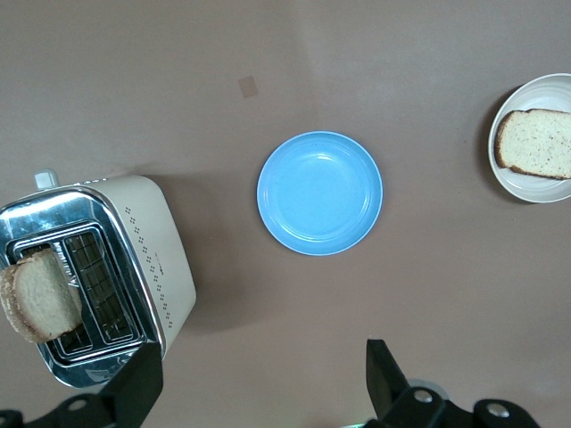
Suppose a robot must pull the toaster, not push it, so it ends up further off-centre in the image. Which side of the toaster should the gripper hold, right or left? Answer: Left.
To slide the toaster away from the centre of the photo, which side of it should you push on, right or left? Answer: Right.
